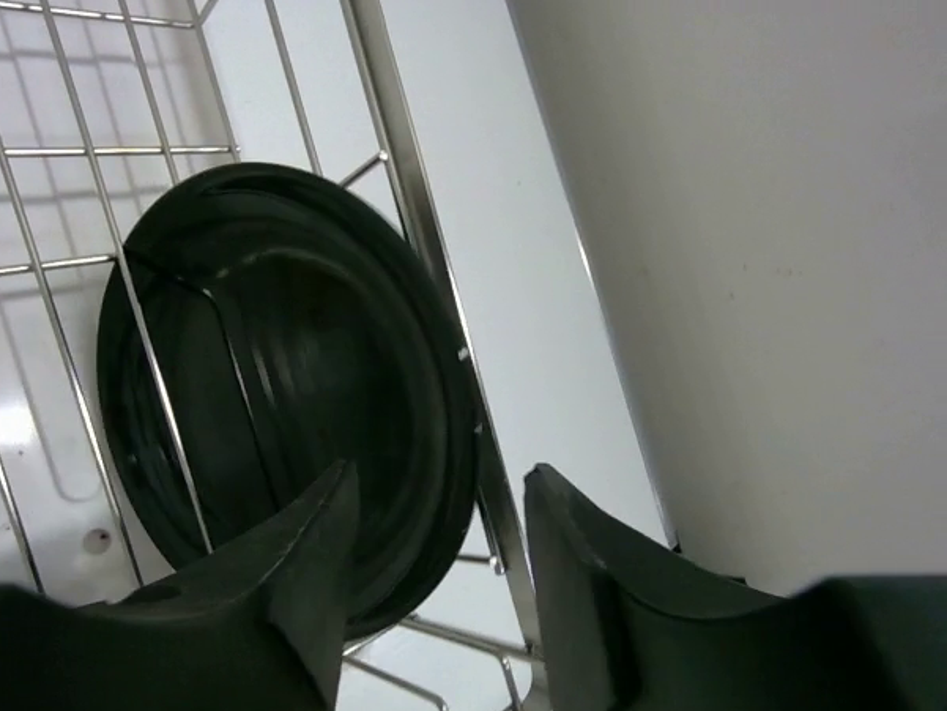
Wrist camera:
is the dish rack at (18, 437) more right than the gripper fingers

No.

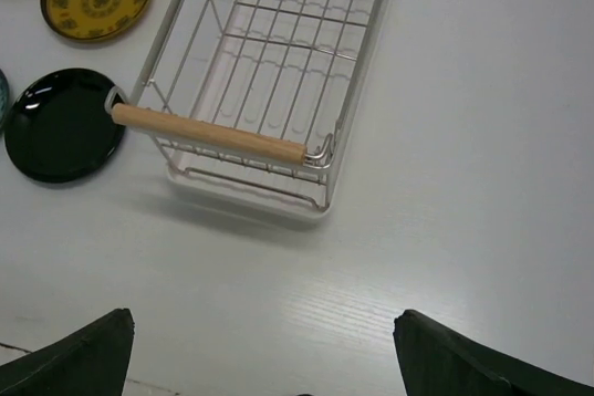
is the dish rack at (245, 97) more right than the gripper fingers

No.

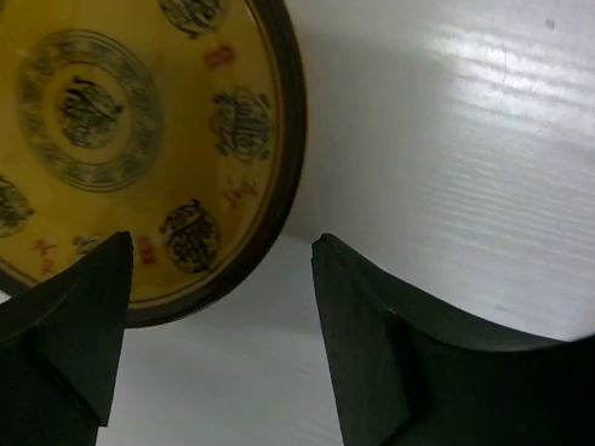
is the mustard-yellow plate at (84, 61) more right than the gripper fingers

No.

